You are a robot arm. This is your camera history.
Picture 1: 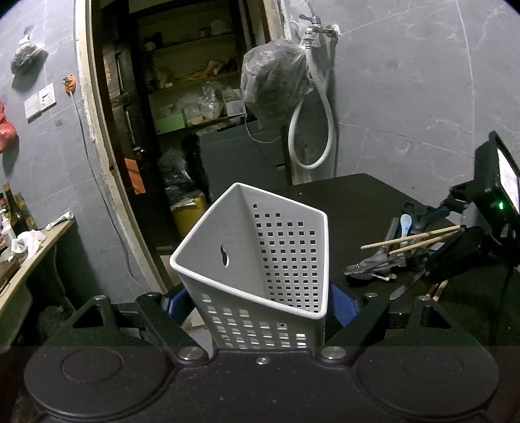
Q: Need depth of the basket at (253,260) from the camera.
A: 0.7 feet from the camera.
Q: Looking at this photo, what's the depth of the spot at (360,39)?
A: The depth is 1.6 feet.
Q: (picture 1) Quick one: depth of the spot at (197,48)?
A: It's about 5.3 feet away.
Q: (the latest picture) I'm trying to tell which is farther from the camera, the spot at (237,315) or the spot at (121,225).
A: The spot at (121,225) is deeper.
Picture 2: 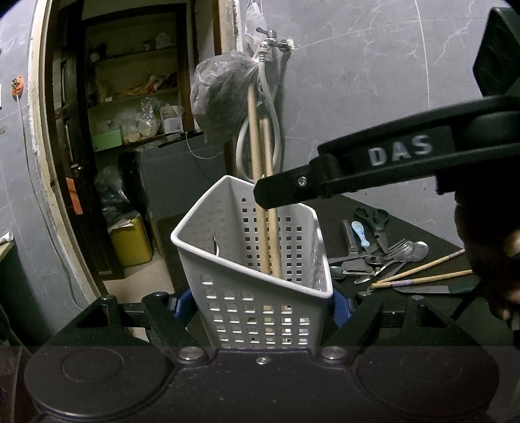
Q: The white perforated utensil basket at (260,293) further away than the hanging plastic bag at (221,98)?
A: No.
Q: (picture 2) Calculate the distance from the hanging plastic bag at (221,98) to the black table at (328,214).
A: approx 1.4 feet
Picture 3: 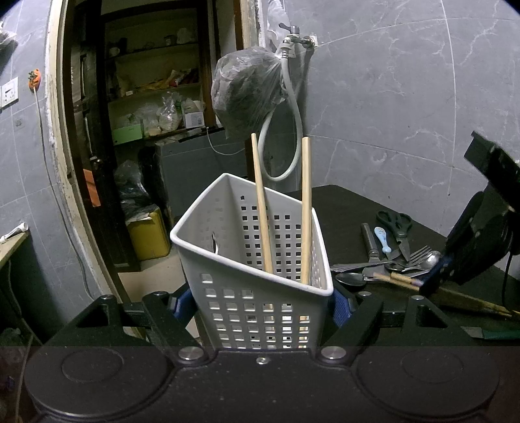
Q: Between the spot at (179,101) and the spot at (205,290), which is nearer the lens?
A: The spot at (205,290), by the look of it.
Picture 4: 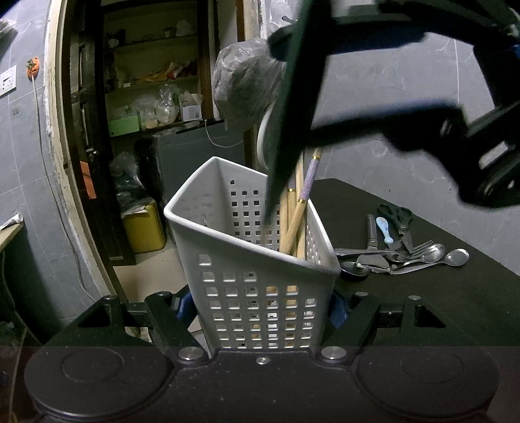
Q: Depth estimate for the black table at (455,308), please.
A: Close to 0.8 feet.
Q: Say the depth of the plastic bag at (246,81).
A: Depth: 1.9 feet.
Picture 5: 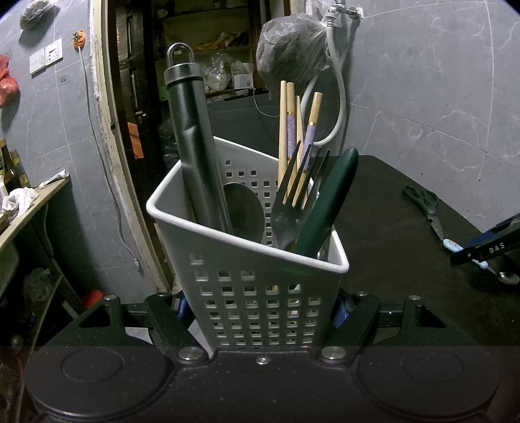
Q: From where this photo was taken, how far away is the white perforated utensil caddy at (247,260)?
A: About 0.3 feet from the camera.
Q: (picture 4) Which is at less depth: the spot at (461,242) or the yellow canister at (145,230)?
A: Should be the spot at (461,242).
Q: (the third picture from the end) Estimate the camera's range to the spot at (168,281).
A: Depth: 4.9 feet.
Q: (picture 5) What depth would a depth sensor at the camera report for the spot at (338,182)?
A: That's 0.3 feet.
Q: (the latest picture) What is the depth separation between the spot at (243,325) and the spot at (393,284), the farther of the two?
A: Just about 0.5 feet.
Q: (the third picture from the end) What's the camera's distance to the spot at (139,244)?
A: I'd estimate 5.3 feet.
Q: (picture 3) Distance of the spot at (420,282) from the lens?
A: Maybe 0.9 feet.
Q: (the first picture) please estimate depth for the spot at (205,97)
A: That's 6.0 feet.
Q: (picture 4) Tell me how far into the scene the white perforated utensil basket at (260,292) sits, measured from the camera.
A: 0.3 feet from the camera.
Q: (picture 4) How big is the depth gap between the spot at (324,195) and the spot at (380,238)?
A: About 0.6 feet further away.
